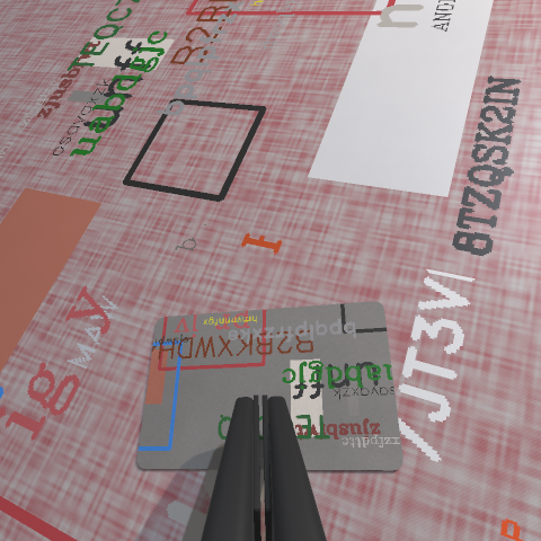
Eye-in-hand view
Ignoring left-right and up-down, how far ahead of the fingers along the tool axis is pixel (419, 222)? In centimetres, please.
About 5.1 cm.

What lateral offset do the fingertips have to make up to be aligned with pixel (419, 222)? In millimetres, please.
It's 61 mm to the right.

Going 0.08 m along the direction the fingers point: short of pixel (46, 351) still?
no

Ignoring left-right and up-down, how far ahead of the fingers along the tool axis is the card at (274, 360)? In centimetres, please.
The card at (274, 360): 1.9 cm.

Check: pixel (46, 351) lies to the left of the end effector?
yes

